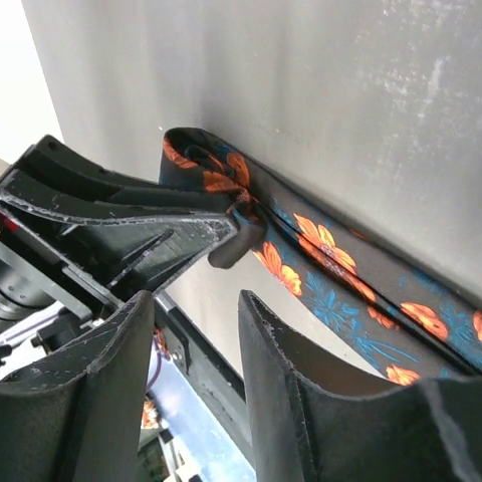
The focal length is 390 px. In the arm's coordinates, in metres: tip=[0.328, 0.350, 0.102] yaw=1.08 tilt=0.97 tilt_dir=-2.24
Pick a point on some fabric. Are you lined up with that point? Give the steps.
Fabric: at (416, 330)
Spot straight below the gripper: (338, 223)
Error right in the picture ≈ 0.051 m
Error up in the picture ≈ -0.028 m
Picture right, in the arm's axes = (cos(yaw), sin(yaw)) = (cos(1.08), sin(1.08)) = (0.471, 0.882)
Picture up, in the arm's axes = (-sin(yaw), cos(yaw)) = (-0.882, 0.471)
Move = error right × picture right + error up × picture up = 0.051 × (0.471, 0.882) + (-0.028) × (-0.882, 0.471) = (0.049, 0.032) m
Target = tip + move = (0.328, 0.350) + (0.049, 0.032) = (0.377, 0.382) m
Distance to move = √(0.049² + 0.032²) = 0.059 m
Lined up (within 0.02 m)? 0.059 ≥ 0.02, so no
